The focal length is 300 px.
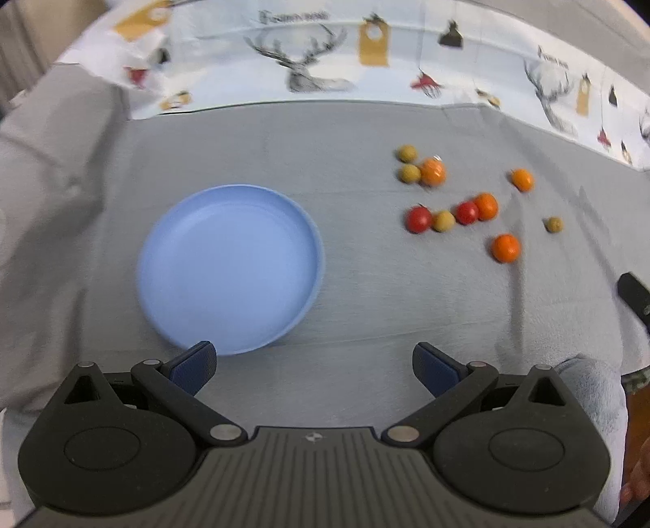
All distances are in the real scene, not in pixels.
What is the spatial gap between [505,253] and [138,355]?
438mm

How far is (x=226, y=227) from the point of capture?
13.02 inches

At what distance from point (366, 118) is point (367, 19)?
23.8 cm

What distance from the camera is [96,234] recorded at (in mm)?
324

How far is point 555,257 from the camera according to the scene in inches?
13.34

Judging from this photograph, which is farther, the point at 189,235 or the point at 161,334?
the point at 189,235

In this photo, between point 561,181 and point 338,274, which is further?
point 561,181

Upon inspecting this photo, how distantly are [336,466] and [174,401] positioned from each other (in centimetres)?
4.7

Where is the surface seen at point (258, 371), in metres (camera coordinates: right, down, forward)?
(-0.056, 0.094, 0.273)

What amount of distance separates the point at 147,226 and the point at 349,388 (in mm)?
305

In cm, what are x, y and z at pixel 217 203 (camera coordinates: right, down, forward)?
(-11.7, -8.1, 33.7)

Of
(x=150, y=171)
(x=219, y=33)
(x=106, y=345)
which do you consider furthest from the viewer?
(x=219, y=33)

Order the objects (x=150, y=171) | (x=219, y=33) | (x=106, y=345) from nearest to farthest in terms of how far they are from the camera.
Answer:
(x=106, y=345) < (x=150, y=171) < (x=219, y=33)

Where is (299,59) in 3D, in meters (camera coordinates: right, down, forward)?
(-0.035, -0.420, 0.488)

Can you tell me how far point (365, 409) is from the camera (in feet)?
0.858

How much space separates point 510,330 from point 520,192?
0.238 m

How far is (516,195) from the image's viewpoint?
38.5 cm

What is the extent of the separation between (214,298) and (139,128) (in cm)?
35.3

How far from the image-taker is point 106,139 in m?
0.328

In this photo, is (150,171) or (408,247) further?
(150,171)

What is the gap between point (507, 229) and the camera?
355mm

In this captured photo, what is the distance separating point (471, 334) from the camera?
0.962ft

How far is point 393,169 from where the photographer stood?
39.1 cm
